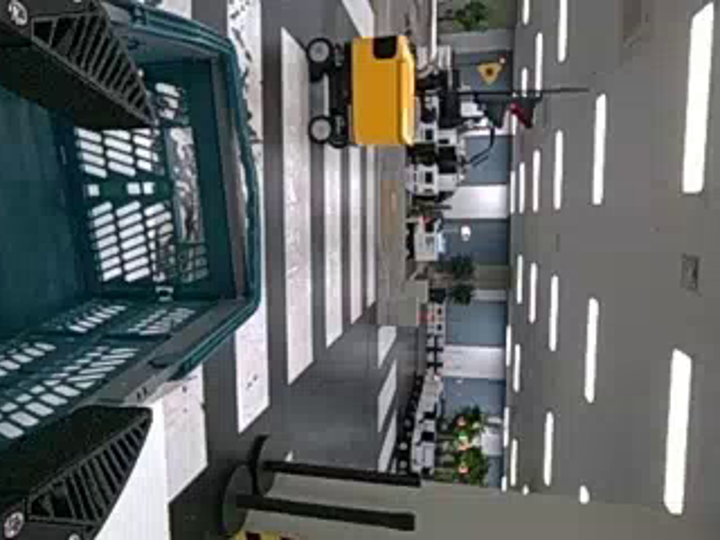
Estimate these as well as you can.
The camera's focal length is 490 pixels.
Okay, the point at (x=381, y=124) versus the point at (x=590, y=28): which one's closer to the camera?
The point at (x=381, y=124).
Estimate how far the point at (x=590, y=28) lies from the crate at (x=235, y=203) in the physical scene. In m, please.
Around 7.29 meters.
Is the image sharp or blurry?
Somewhat blurry and low-resolution.
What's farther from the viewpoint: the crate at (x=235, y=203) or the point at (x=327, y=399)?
The point at (x=327, y=399).
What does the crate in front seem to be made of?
It seems to be made of plastic.
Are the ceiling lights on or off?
The ceiling lights are on.
